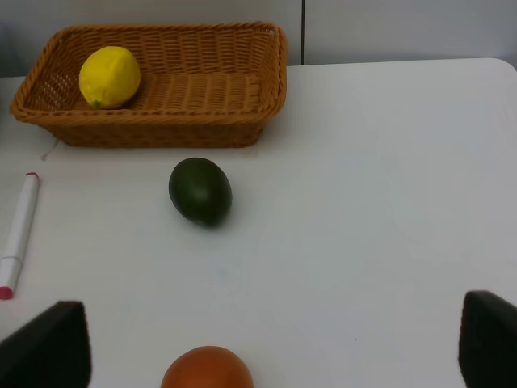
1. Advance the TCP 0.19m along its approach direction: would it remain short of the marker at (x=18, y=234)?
Yep
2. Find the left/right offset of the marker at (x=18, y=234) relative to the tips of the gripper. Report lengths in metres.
0.240 left
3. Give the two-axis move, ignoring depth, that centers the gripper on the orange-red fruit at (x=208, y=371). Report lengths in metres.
0.037 left, 0.163 down
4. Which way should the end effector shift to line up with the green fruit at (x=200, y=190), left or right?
left
